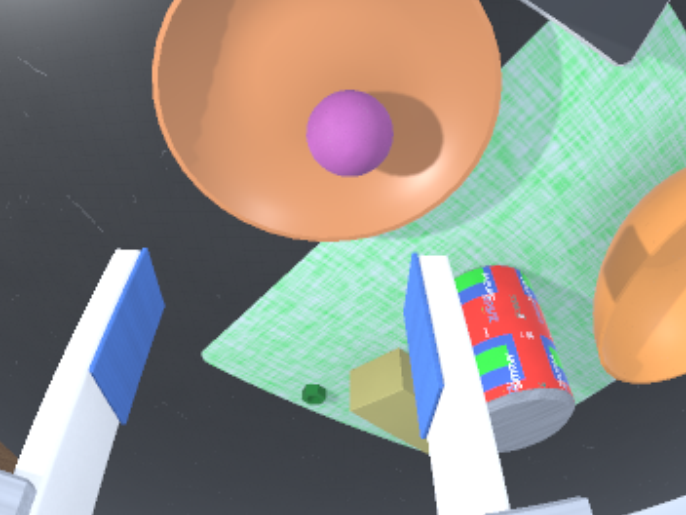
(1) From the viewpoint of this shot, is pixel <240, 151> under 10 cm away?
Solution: No.
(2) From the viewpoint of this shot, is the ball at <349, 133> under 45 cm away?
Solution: Yes.
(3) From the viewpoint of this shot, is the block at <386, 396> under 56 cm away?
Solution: Yes.
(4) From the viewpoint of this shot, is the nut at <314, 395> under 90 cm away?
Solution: Yes.
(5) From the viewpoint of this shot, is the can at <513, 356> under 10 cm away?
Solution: No.
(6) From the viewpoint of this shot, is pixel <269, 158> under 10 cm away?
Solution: No.
